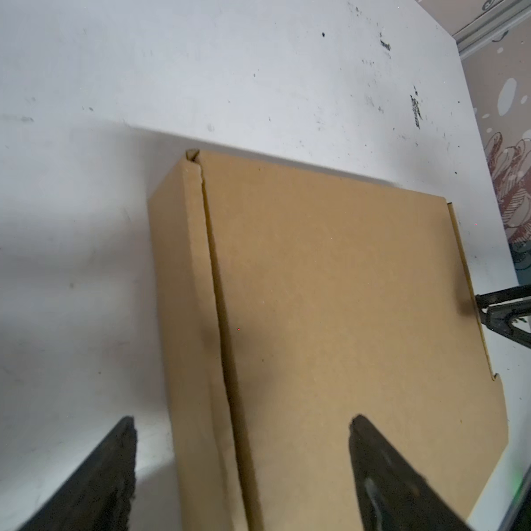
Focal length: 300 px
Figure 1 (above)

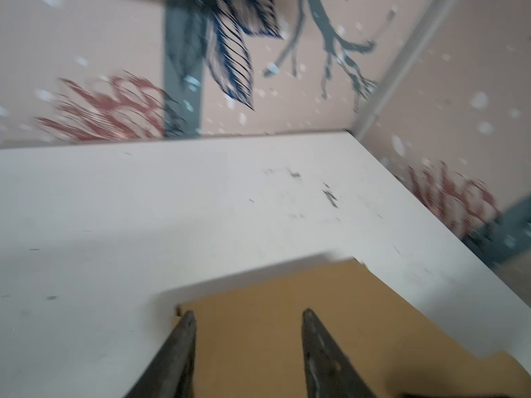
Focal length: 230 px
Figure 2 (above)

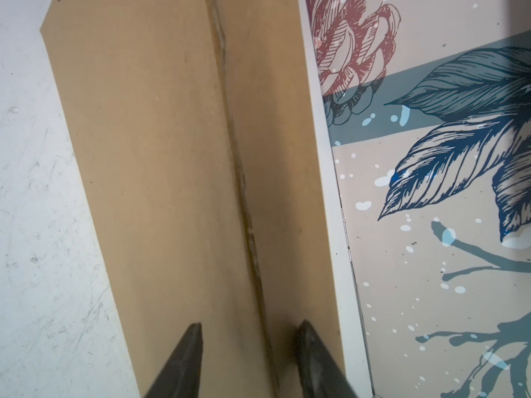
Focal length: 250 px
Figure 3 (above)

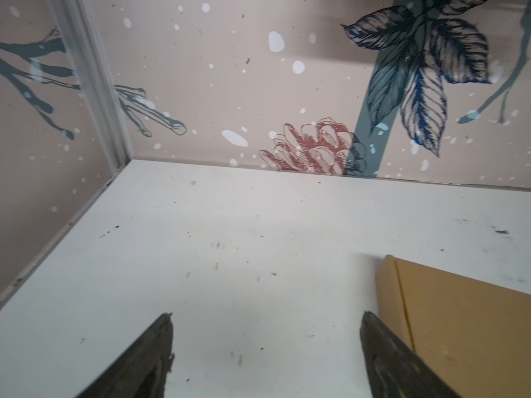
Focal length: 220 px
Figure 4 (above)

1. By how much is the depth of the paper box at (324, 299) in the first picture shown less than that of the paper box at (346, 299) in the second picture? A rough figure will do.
141 mm
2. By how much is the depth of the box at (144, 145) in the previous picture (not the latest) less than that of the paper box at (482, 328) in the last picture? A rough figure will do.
120 mm
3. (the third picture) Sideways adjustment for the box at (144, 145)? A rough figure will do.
45 mm left
